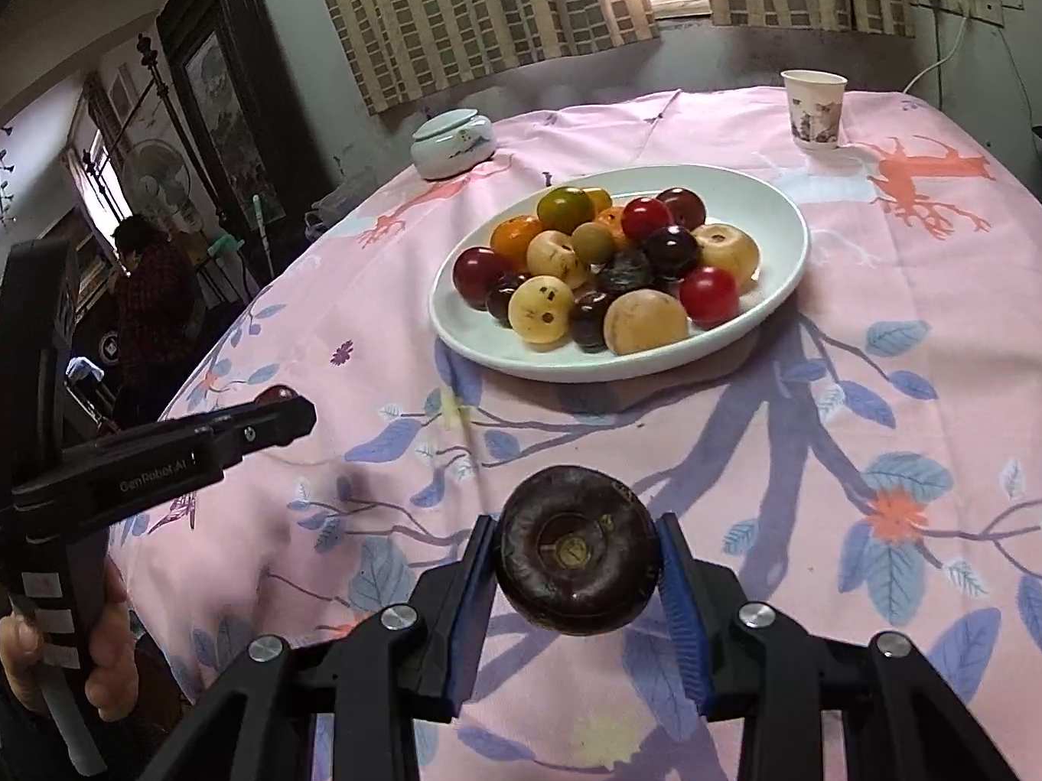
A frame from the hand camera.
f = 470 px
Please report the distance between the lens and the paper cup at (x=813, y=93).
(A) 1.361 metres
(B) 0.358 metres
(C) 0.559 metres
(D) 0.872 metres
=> (B)
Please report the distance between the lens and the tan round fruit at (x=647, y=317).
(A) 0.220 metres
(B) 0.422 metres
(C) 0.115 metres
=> (A)
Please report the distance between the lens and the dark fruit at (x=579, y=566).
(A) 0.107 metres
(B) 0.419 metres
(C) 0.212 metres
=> (A)
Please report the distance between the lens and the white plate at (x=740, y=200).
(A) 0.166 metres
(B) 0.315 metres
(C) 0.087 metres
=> (B)
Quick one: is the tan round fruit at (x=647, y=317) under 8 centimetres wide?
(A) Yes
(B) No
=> (A)
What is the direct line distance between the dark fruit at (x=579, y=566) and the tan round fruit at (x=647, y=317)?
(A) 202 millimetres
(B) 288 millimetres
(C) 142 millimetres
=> (C)
